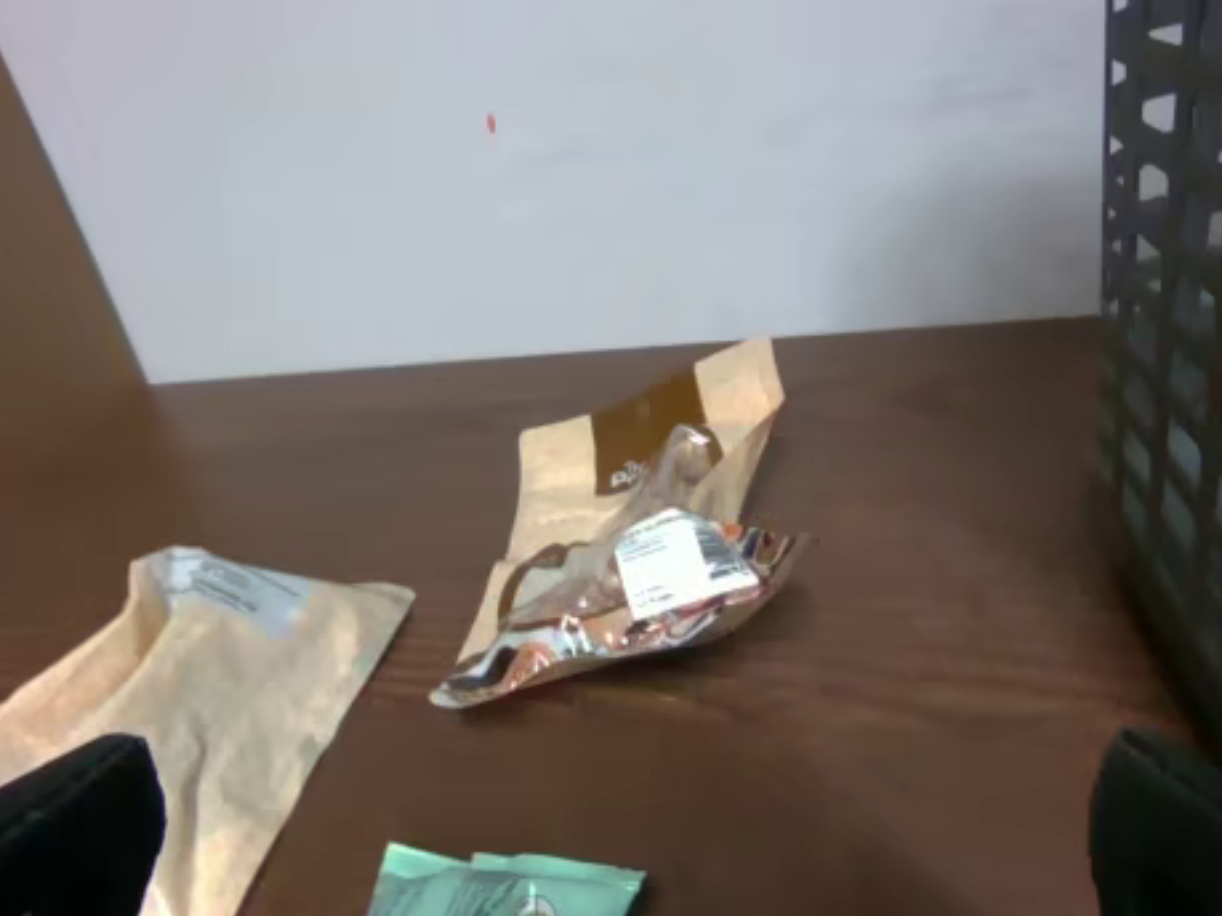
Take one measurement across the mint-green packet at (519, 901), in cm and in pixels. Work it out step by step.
True size ≈ 7.5 cm
Endpoints: (374, 901), (632, 901)
Size in the image = 632 − 374 = 258 px
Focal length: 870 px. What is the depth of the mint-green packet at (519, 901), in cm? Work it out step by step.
Depth = focal length × true size / size in the image = 870 × 7.5 / 258 = 25.3 cm
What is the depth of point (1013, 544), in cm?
38.2
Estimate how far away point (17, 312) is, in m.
0.62
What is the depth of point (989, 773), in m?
0.28
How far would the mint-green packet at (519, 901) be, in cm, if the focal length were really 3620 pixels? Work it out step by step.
Depth = focal length × true size / size in the image = 3620 × 7.5 / 258 = 105.2 cm
